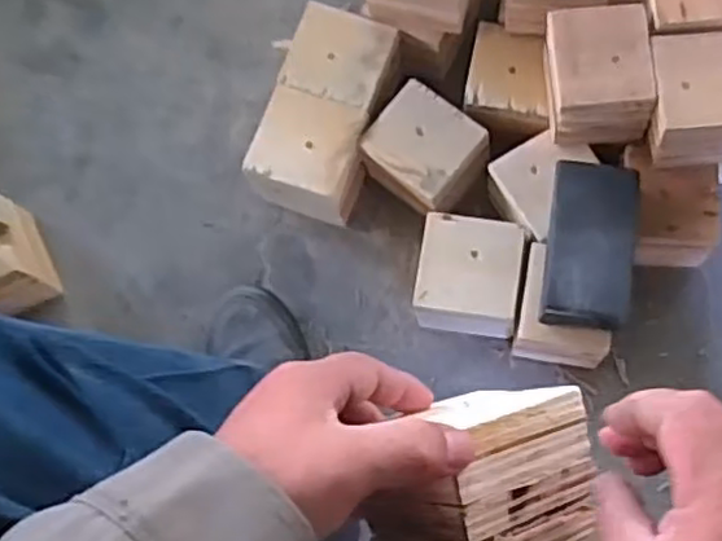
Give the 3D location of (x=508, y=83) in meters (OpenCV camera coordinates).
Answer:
(0.145, -0.179, 0.815)

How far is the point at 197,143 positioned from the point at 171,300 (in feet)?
0.58

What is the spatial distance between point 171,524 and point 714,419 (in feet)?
0.71

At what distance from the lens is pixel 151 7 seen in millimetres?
1009

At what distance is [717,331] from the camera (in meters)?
0.78

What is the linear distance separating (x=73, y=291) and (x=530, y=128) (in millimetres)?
486

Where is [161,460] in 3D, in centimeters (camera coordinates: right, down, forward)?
(-7.9, 7.7, 34.6)

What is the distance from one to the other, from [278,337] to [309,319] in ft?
0.21

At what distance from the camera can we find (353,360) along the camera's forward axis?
406 millimetres

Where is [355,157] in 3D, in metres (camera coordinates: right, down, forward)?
(-0.001, -0.106, 0.822)

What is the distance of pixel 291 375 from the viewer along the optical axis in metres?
0.38

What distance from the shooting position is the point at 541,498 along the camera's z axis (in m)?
0.39

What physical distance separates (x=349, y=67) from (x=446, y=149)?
0.13 meters

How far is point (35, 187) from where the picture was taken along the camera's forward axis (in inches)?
37.29

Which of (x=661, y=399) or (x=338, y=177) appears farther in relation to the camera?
(x=338, y=177)

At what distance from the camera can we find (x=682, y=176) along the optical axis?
2.461 ft

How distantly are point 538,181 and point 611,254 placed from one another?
0.11 meters

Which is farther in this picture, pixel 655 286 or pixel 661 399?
pixel 655 286

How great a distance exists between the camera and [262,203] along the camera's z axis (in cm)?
90.2

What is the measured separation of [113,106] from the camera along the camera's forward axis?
0.98m
